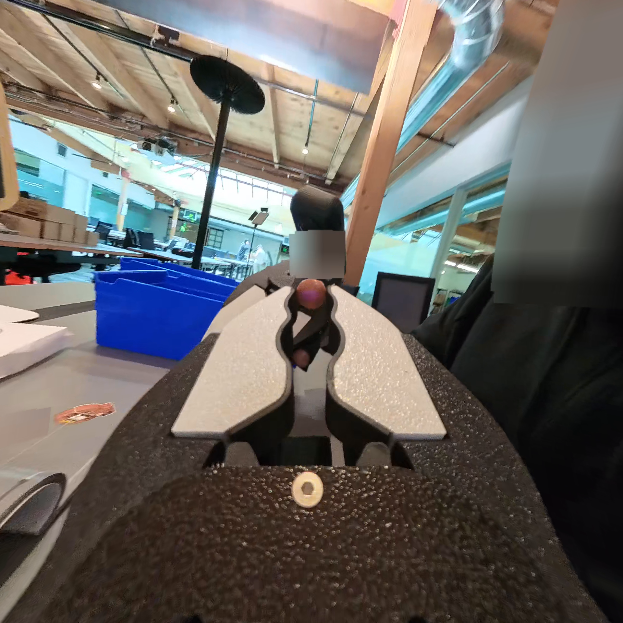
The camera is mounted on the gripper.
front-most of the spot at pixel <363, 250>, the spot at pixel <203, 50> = The spot at pixel <363, 250>
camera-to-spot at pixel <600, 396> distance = 0.2 meters
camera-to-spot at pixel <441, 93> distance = 2.1 meters
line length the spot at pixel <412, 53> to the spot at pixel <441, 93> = 0.5 meters
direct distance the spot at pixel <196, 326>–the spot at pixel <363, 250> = 1.7 meters
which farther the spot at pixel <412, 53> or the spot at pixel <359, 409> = The spot at pixel <412, 53>
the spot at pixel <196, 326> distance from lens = 0.4 meters
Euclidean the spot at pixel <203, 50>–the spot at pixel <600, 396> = 4.6 meters
